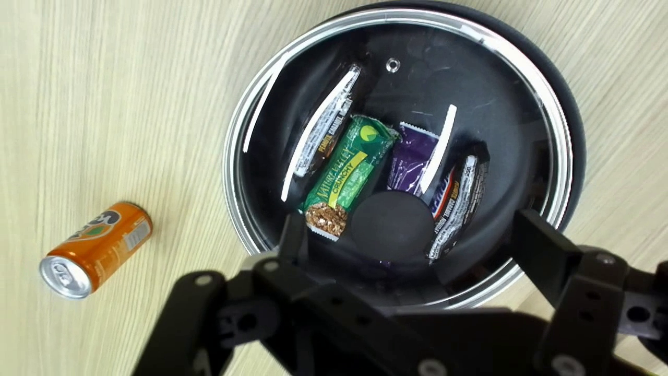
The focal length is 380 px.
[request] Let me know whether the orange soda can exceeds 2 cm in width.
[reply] Yes
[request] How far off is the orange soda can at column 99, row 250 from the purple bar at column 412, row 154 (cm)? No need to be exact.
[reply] Around 32 cm
